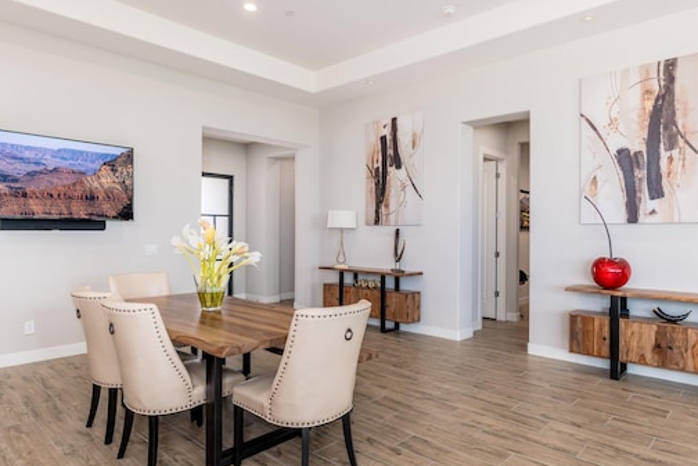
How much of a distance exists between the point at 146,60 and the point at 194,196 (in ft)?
5.18

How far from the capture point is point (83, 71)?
4855 millimetres

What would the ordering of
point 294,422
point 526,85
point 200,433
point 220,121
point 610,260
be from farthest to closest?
1. point 220,121
2. point 526,85
3. point 610,260
4. point 200,433
5. point 294,422

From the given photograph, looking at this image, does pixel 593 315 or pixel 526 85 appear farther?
pixel 526 85

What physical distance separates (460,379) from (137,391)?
2.61 metres

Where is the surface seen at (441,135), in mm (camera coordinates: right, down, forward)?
(1120, -1181, 5587)

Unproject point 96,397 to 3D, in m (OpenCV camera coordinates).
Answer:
(-1.60, 1.04, 3.07)

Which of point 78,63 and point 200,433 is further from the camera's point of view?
point 78,63

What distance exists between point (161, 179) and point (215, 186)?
272cm

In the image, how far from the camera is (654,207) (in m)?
3.94

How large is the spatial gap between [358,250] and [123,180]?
3.03 m

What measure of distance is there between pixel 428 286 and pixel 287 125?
3.05m

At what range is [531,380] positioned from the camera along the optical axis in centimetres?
392

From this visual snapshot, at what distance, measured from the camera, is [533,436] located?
2855 millimetres

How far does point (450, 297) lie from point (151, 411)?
3.81 metres

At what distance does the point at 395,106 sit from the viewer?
20.0 ft

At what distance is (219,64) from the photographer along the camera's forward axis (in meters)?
5.30

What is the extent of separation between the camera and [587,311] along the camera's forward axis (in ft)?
14.1

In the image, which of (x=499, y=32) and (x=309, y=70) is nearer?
(x=499, y=32)

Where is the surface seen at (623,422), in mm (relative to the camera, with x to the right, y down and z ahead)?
(1843, 1265, 3046)

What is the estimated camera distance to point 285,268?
27.9 ft

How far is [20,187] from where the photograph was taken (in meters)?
4.42

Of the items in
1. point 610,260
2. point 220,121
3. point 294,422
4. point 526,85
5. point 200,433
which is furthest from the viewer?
point 220,121
